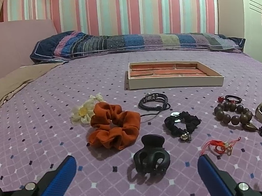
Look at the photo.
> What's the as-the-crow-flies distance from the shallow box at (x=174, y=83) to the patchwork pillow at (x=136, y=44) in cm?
About 88.6 centimeters.
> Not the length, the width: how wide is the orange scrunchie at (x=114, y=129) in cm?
I'd estimate 8.4 centimeters.
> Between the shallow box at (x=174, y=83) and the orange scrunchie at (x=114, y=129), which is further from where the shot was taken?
The shallow box is further.
